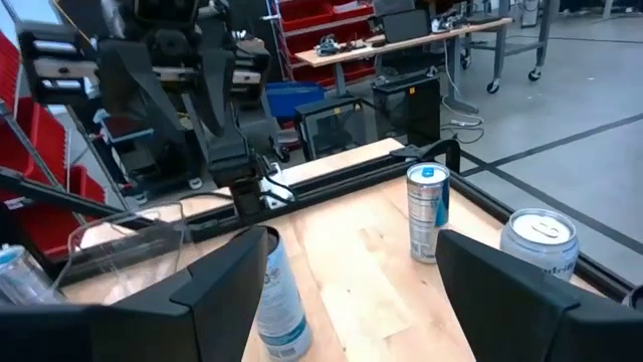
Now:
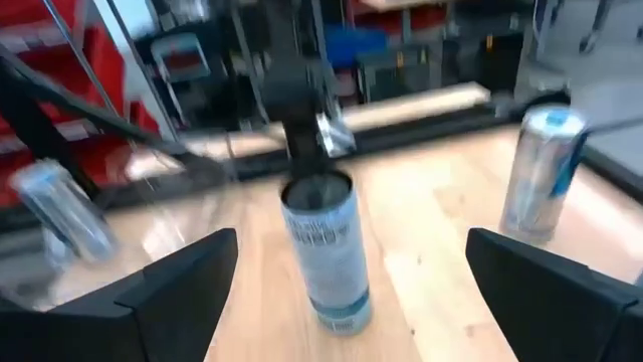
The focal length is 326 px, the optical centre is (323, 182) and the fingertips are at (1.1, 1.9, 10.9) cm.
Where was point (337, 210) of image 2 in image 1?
[269, 257]
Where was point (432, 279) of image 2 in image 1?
[359, 303]
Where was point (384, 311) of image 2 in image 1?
[321, 335]
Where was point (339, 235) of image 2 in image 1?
[272, 277]
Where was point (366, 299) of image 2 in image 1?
[303, 327]
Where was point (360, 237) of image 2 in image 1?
[292, 277]
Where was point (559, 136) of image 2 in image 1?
[431, 183]
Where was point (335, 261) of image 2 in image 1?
[272, 298]
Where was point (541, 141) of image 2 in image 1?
[420, 188]
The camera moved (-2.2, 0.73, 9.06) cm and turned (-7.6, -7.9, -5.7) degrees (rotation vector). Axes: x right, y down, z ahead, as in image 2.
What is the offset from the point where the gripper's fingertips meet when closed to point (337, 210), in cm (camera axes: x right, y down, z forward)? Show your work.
Match in image 1: (269, 257)
Lens distortion: small
With the camera's turn undone = (269, 257) rotated by (7.6, 7.9, 5.7) degrees = (310, 209)
Disparity in x = 310 - 337 = -27 px
Pixels from centre = 310 - 323 = -13 px
Depth = (focal length * move right - pixels from centre * move ahead) / disparity = (326 * (-2.2) - (-13) * 9.06) / (-27) = (-717.2 - (-117.78)) / (-27) = -599.42 / (-27) = 22.2 cm
Right of the camera = (x - centre x) * depth / focal length = (337 - 323) * 22.2 / 326 = 1.0 cm
Down from the camera = (y - centre y) * depth / focal length = (210 - 182) * 22.2 / 326 = 1.9 cm
Offset = (right, down, depth) - fingertips = (1.0, 1.9, 22.2) - (1.1, 1.9, 10.9) = (-0.1, 0.0, 11.3) cm
If I closed now, would that point be between the fingertips? no
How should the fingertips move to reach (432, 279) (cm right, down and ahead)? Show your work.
Match in image 1: (359, 303)
Lens distortion: small
With the camera's turn undone = (359, 303) rotated by (7.6, 7.9, 5.7) degrees = (393, 263)
Disparity in x = 393 - 432 = -39 px
Pixels from centre = 393 - 323 = 70 px
Depth = (focal length * move right - pixels from centre * move ahead) / disparity = (326 * (-2.2) - 70 * 9.06) / (-39) = (-717.2 - 634.2) / (-39) = -1351.4 / (-39) = 34.7 cm
Right of the camera = (x - centre x) * depth / focal length = (432 - 323) * 34.7 / 326 = 11.6 cm
Down from the camera = (y - centre y) * depth / focal length = (279 - 182) * 34.7 / 326 = 10.3 cm
Offset = (right, down, depth) - fingertips = (11.6, 10.3, 34.7) - (1.1, 1.9, 10.9) = (10.5, 8.4, 23.8) cm
If I closed now, would that point be between the fingertips? no
